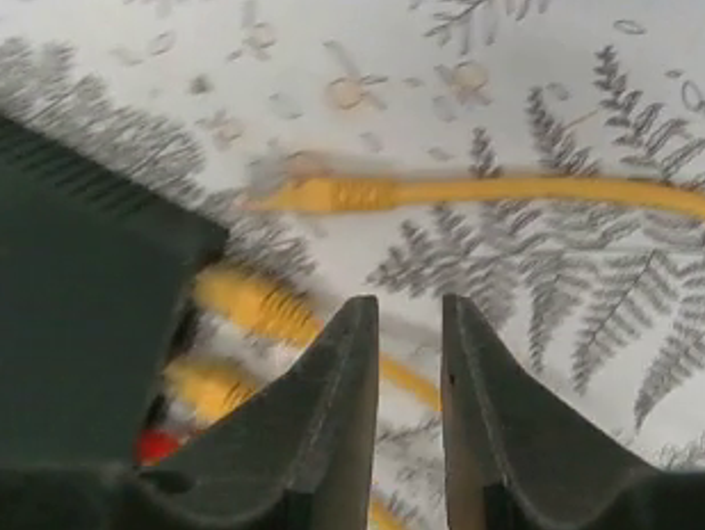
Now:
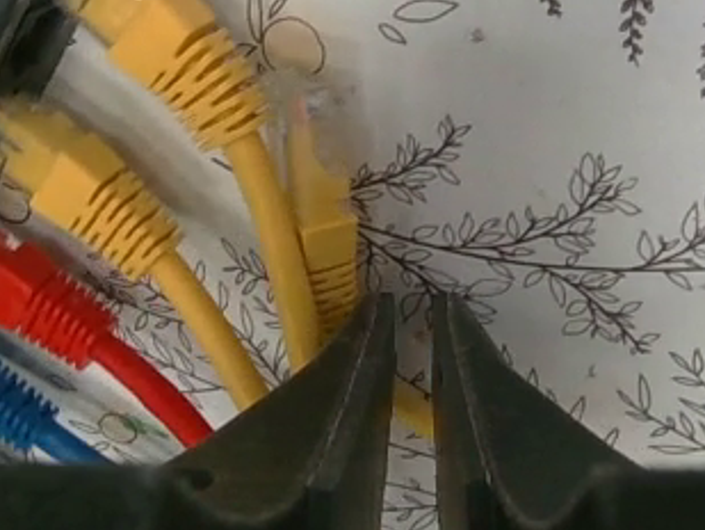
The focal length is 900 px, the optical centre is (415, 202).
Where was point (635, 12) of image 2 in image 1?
[537, 349]
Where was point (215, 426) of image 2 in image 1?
on the gripper
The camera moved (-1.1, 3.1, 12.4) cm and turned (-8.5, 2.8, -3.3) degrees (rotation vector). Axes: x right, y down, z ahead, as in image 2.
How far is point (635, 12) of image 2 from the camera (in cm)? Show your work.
Match in image 1: (537, 349)
Lens distortion: small
Without the rotation = (537, 349) rotated by (8.5, -2.8, 3.3) degrees = (486, 219)
Disparity in y = 219 - 12 = 207 px
Pixels from centre = 219 - 202 = 17 px
Depth = (focal length * move down - pixels from centre * move ahead) / disparity = (900 * 3.1 - 17 * 12.4) / 207 = (2790 - 210.8) / 207 = 2579.2 / 207 = 12.5 cm
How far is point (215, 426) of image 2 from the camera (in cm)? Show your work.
Match in image 1: it moves with the camera, so can't triangulate
Depth ≈ 9.0 cm
